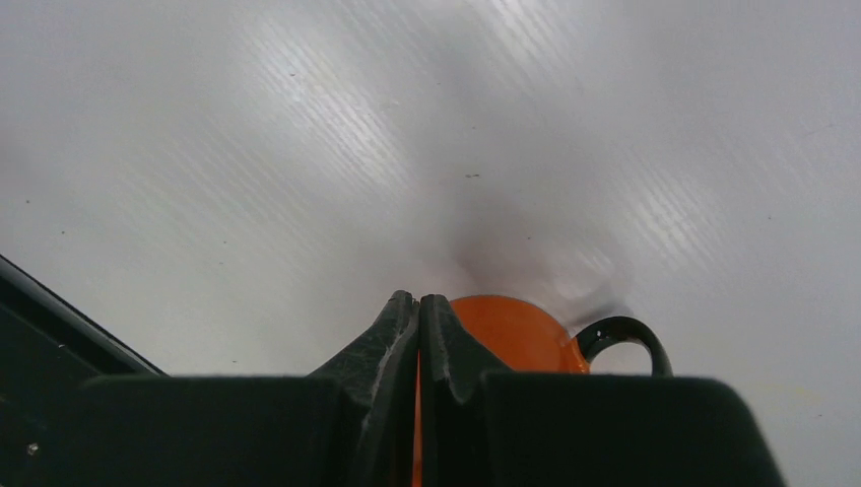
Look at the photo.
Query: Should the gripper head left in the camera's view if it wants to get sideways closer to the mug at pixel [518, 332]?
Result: no
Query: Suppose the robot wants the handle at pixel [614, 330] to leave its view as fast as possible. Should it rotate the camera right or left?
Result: left
